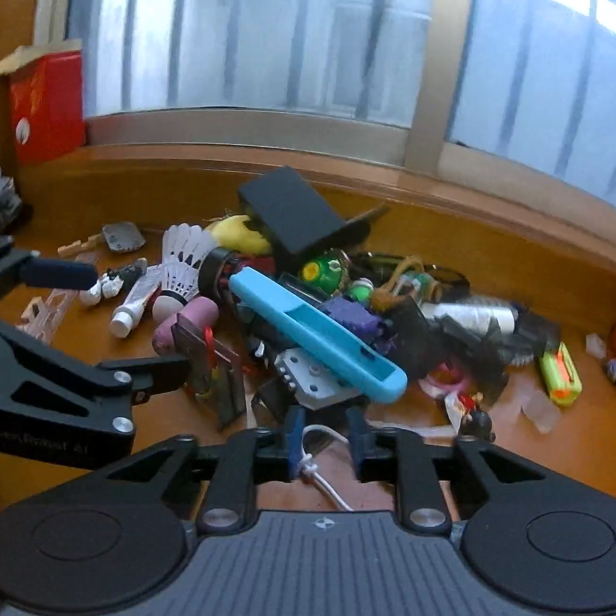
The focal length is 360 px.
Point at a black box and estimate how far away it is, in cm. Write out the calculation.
Location: (296, 215)
Edge pixels: (262, 233), (324, 199)
Span in pixels = √((324 - 262)² + (233 - 199)²) = 71 px
Physical span ≈ 6.3 cm
Depth = focal length × physical span / span in pixels = 360 × 6.3 / 71 = 31.9 cm
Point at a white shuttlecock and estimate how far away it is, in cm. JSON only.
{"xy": [182, 265], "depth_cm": 28.1}
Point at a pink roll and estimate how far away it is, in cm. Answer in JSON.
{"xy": [200, 311], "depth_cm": 26.0}
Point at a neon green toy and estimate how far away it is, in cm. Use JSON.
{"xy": [559, 375], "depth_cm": 26.6}
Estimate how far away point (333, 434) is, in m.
0.21
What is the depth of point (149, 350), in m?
0.25
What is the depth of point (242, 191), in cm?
30.1
